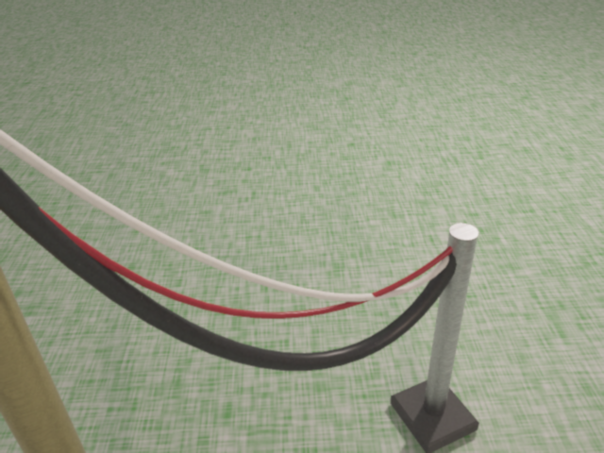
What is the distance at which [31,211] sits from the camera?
0.236 metres

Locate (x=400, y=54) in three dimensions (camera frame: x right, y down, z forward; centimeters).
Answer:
(23.7, -41.5, 132.0)

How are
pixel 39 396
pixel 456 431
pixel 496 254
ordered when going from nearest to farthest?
pixel 39 396, pixel 456 431, pixel 496 254

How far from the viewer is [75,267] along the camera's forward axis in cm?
25.8

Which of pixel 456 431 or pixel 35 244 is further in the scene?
pixel 35 244

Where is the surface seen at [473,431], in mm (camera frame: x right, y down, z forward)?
(151, 181, 483)

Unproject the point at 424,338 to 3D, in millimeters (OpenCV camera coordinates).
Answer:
(129, 118, 579)

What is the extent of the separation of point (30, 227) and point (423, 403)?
37.8 cm

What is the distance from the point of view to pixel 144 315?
0.953 ft

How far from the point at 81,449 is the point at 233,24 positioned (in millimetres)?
1452

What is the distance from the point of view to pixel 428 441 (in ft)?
1.524

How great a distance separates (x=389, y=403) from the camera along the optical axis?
514 millimetres

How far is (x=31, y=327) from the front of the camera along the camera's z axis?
0.612 metres

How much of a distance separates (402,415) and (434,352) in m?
0.086

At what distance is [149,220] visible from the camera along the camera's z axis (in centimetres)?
77.7

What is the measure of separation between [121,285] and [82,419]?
0.988 ft

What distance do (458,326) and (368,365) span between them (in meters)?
0.155

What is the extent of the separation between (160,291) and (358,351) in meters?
0.162

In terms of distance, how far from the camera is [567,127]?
969 millimetres

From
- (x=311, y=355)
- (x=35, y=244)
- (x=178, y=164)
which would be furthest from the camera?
(x=178, y=164)

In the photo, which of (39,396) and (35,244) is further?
(35,244)

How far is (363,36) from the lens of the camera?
4.746ft
